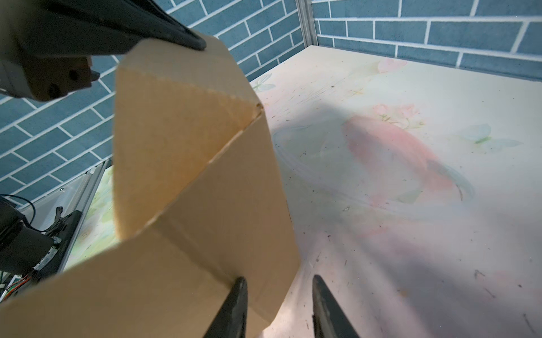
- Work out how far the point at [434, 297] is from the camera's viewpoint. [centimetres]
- 14.7 centimetres
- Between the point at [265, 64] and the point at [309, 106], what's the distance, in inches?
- 13.7 inches
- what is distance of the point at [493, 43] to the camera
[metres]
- 0.281 metres
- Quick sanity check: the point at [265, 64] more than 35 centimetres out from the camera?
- yes
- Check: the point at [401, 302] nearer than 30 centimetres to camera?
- yes
